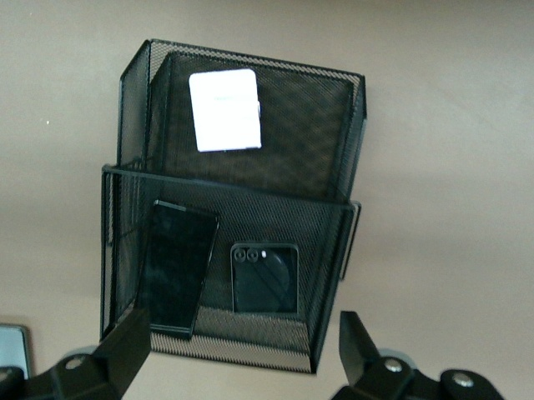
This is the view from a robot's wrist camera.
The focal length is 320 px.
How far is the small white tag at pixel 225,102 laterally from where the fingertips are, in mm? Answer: It comes to 37 mm to the left.
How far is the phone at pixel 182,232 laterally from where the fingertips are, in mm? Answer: It comes to 110 mm to the left.
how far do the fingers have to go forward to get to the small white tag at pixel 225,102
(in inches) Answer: Around 8.8 in to go.
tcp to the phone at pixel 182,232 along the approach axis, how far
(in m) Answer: About 0.298 m.
